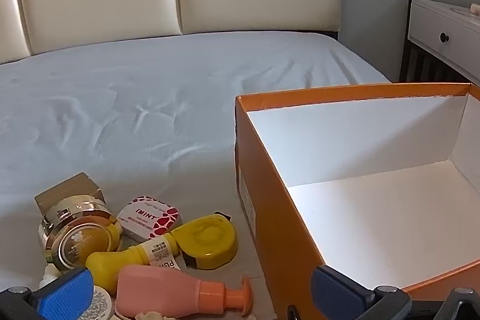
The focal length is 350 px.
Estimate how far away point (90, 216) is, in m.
0.289
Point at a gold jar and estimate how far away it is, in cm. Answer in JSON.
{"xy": [79, 231], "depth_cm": 28.7}
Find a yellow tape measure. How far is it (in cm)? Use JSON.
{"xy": [210, 241], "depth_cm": 30.6}
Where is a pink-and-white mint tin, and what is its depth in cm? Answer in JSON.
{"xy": [151, 222], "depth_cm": 33.8}
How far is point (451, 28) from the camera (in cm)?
70.4
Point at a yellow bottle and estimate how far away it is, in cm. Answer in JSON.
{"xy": [129, 257], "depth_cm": 29.3}
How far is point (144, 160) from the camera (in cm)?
45.1
